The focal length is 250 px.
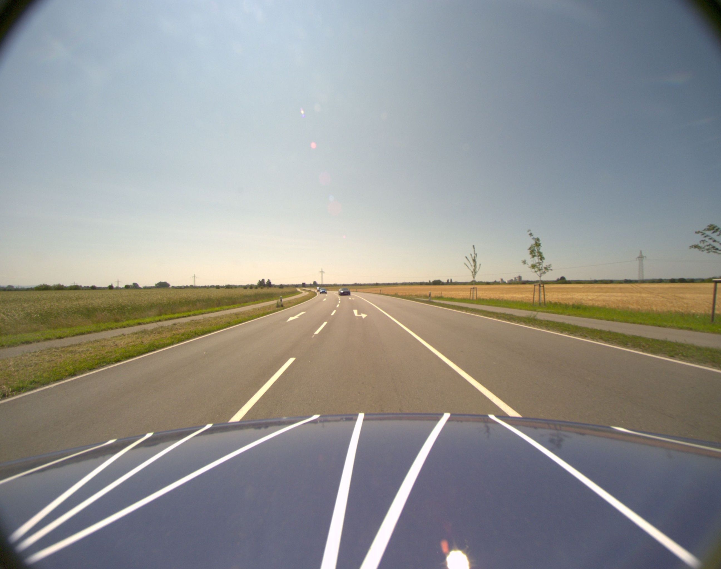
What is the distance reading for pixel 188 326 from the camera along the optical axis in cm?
1269

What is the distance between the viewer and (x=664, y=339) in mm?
7952

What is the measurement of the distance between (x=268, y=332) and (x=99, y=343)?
5.79m

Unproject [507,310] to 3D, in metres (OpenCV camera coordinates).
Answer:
(10.34, 1.67, 17.99)

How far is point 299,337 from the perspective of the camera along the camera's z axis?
8674 millimetres

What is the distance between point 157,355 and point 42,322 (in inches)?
447

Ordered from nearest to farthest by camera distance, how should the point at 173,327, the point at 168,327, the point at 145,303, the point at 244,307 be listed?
the point at 173,327, the point at 168,327, the point at 145,303, the point at 244,307

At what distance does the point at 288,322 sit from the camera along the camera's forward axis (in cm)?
1276

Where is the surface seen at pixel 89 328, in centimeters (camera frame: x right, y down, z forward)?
(-1397, 210, 1302)

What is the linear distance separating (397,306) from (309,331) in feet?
38.6

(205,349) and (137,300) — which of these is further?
(137,300)

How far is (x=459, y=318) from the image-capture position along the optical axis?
40.1 ft

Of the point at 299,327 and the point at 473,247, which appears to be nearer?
the point at 299,327

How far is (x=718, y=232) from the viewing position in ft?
31.9

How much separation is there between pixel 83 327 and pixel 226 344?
11072mm

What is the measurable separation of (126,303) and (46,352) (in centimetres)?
1025

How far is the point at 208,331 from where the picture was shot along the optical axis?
1038cm

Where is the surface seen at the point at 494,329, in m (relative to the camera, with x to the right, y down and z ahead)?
(4.85, 1.54, 9.26)

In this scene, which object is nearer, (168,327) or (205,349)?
(205,349)

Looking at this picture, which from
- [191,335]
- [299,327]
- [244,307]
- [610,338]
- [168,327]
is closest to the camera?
[610,338]

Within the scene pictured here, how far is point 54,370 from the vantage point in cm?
601

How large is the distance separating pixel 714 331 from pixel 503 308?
445 inches

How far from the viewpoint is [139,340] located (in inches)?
361
